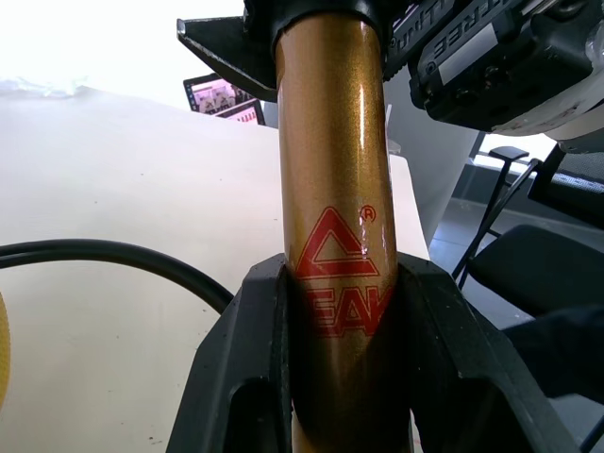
How far back from the lens is point [488, 49] (cm)? Number only.
9.5
If I'm looking through this camera, how far away is point [343, 394] (cm)? Number only.
7.2
Estimate the distance from the camera to point [332, 78]. Report lengths in cm. Number only.
7.9
What's the depth to point [311, 217] (cm)? Number only.
7.7
Tell me how far into the scene point [345, 162] sits, measured from the camera. Report lengths in cm. Number only.
7.7
Estimate the distance from the camera to point [315, 427]. Report lengths in cm. Number only.
7.4
From the camera, how far is point [319, 350] (cm)? Number only.
7.5
